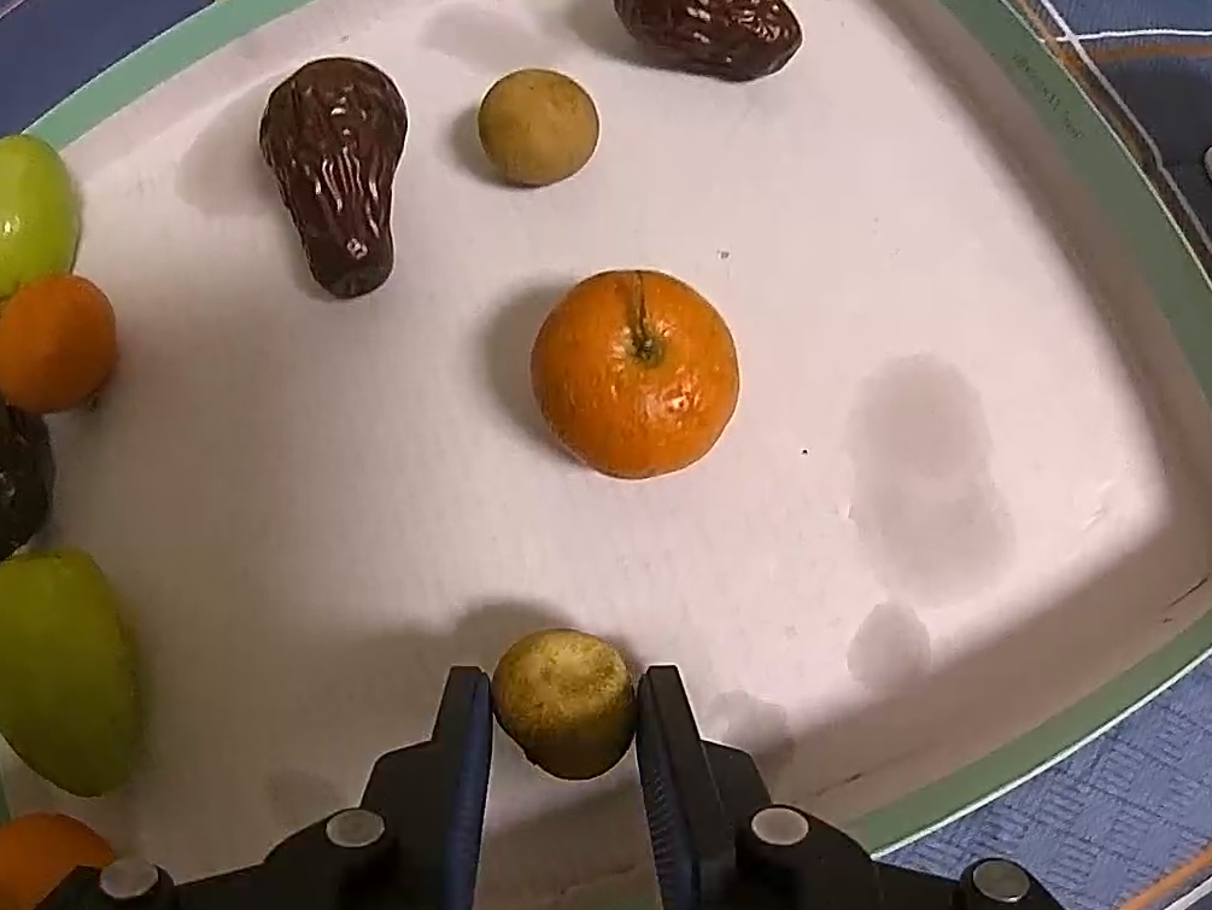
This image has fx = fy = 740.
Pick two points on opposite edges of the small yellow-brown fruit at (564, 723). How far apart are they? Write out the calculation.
True size ≈ 2.5 cm
Edge pixels: (564, 629), (564, 780)
Apparent size = 780 - 629 = 151 px
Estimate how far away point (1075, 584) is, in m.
0.121
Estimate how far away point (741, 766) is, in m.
0.092
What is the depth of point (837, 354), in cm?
13.7
